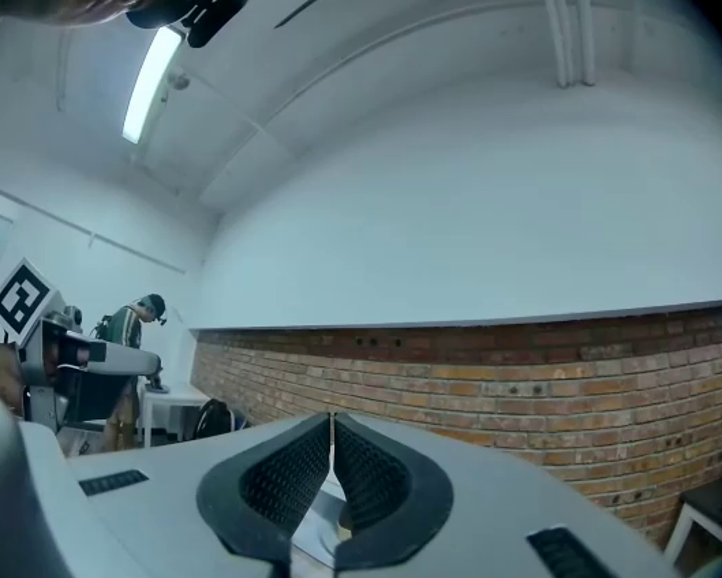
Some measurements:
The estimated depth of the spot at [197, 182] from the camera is 208 cm.
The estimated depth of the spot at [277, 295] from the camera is 122 cm.
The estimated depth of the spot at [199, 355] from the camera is 190 cm.
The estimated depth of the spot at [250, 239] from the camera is 174 cm.
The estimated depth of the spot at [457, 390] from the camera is 70 cm.
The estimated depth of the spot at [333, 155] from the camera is 152 cm.
